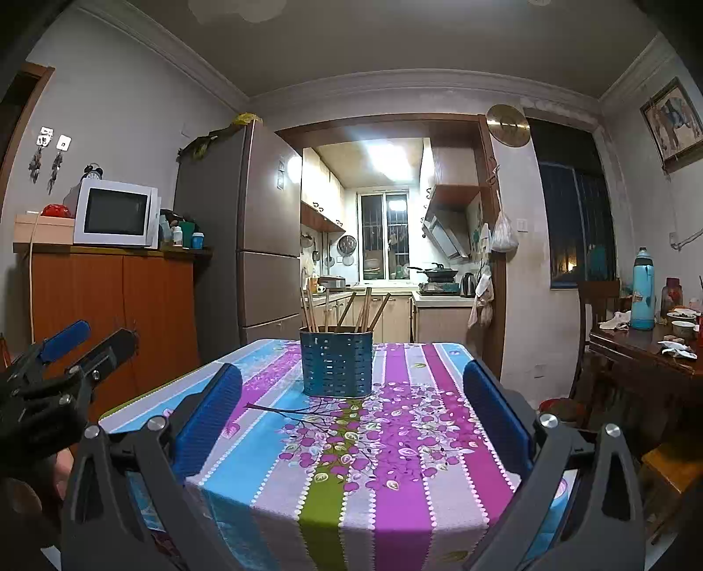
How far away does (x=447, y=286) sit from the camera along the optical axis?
238.8 cm

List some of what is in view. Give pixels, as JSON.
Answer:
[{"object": "blue flask", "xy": [643, 290]}, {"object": "dark side table", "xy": [646, 352]}]

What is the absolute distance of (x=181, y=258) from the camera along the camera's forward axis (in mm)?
1039

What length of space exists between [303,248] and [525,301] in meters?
2.561

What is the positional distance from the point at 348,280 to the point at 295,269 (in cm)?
235.1

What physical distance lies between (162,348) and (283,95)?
2.029 meters

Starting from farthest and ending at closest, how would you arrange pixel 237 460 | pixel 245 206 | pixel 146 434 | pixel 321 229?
1. pixel 321 229
2. pixel 245 206
3. pixel 237 460
4. pixel 146 434

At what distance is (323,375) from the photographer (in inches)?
20.76

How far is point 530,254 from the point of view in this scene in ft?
4.842

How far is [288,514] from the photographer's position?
0.689 feet

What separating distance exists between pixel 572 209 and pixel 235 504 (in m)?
2.343

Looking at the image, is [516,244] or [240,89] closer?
[516,244]

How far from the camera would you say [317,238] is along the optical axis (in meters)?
3.732

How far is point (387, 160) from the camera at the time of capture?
114.15 inches

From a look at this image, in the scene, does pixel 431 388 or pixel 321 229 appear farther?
pixel 321 229

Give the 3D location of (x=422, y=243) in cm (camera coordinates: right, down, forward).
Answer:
(100.2, -67.0, 375.8)

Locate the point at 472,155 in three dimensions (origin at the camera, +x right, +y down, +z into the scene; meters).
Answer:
(0.937, -1.059, 1.770)

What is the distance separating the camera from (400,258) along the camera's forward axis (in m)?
3.959
